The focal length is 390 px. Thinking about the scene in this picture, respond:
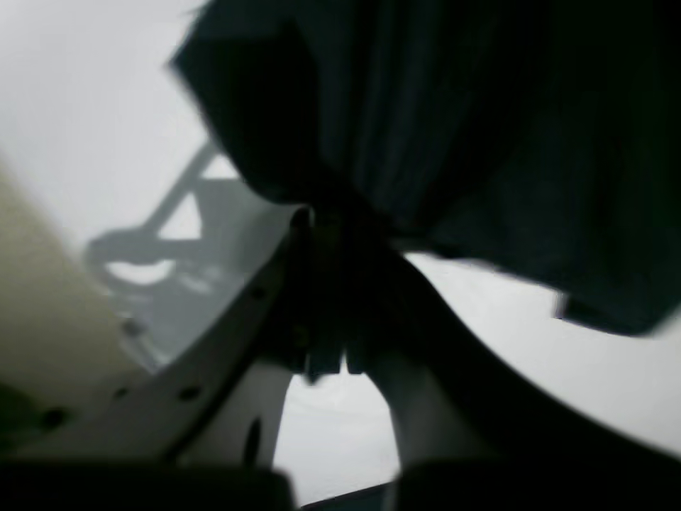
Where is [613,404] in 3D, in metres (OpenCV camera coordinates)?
(0.268, 0.146, 0.381)

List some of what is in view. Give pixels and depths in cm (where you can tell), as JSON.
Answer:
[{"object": "table", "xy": [57, 106], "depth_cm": 16.4}, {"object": "shirt", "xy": [483, 143]}]

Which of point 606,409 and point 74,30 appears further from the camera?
point 606,409

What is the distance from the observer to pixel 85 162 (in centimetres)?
17.9

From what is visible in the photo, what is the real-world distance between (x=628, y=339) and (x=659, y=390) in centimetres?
11.2

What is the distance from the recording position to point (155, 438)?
0.048m

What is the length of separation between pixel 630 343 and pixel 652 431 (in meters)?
0.195

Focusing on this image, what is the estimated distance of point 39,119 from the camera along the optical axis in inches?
6.54

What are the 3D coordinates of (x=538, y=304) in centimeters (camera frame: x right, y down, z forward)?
(14.2, 3.5, 27.9)

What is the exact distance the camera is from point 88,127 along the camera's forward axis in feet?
0.557

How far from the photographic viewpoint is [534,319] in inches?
11.41

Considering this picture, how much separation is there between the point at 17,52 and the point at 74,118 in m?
0.029

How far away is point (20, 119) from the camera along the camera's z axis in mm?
166

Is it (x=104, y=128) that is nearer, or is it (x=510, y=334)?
(x=104, y=128)

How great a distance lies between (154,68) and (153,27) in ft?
0.050

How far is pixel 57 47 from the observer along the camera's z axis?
0.151 meters

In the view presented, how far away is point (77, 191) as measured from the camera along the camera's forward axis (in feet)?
0.618

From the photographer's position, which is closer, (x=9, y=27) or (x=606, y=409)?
(x=9, y=27)
